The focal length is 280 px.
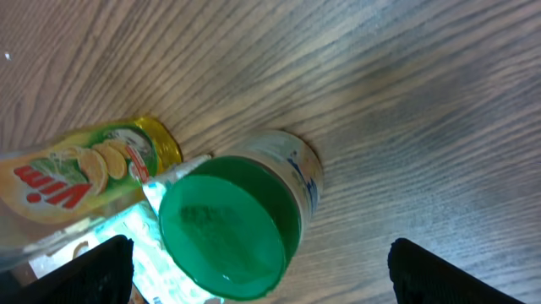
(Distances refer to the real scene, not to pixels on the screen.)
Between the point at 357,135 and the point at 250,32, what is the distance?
0.093m

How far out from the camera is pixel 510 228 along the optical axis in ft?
0.503

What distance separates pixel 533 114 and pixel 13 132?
44.6cm

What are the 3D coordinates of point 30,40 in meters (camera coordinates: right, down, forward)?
(-0.218, -0.101, 0.249)

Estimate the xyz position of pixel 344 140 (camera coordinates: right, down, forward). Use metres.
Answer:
(0.048, -0.006, 0.172)

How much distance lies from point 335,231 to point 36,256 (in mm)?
176

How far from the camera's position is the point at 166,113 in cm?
21.7

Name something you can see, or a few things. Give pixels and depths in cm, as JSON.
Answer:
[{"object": "green lid", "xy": [228, 224], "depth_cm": 11.8}, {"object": "teal packet", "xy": [150, 250], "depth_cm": 23.7}, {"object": "Vim bottle", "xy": [75, 172], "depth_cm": 15.1}]

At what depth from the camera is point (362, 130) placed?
0.547ft

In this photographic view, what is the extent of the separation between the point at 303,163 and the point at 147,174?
11.0 centimetres

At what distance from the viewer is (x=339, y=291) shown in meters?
0.208

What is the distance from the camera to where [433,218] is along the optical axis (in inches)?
6.58

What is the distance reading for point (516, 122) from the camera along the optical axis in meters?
0.138

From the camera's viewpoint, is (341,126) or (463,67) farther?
(341,126)

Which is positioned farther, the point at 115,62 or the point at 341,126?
the point at 115,62

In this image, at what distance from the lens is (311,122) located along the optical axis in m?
0.177

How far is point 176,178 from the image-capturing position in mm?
177

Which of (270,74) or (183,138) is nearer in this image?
(270,74)
